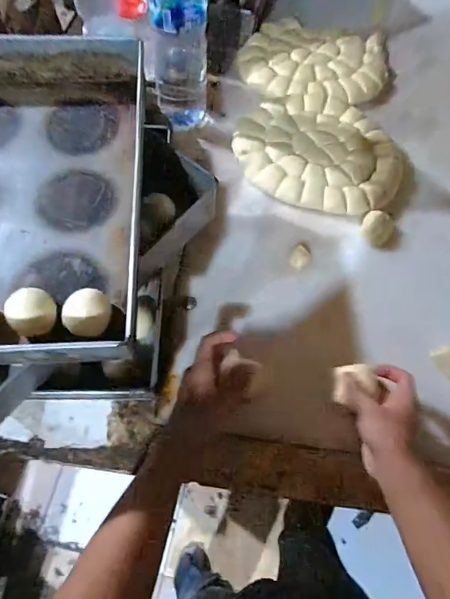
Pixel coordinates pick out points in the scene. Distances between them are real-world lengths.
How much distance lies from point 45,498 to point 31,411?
3.274 feet

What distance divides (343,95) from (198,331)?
524mm

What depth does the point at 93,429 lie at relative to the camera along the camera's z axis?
51.8 centimetres

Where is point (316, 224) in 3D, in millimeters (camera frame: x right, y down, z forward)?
(145, -119, 649)

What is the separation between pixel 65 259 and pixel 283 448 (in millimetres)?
360

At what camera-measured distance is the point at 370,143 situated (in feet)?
2.264

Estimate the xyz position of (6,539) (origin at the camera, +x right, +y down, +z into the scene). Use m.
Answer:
(-0.662, 0.726, 1.241)

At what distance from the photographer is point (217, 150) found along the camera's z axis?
70.0 centimetres

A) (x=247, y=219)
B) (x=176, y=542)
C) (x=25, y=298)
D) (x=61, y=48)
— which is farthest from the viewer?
(x=176, y=542)

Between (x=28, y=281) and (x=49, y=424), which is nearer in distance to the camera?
(x=28, y=281)

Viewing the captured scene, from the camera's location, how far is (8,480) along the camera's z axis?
126.1cm

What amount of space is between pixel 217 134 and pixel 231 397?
45.9 cm

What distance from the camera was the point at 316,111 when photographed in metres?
0.721

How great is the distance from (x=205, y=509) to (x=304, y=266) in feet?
3.380

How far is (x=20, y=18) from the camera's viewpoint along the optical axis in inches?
56.85

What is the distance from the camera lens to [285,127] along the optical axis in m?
0.706

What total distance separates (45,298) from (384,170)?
557 millimetres

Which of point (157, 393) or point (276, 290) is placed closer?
point (157, 393)

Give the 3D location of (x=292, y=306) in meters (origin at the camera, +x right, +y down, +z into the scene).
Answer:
(0.098, 0.010, 0.596)

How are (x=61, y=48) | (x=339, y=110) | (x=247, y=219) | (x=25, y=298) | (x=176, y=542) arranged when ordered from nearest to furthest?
(x=25, y=298), (x=61, y=48), (x=247, y=219), (x=339, y=110), (x=176, y=542)

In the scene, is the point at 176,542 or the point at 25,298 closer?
the point at 25,298

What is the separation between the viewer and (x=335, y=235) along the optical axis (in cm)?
64.2

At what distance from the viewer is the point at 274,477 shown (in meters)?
0.528
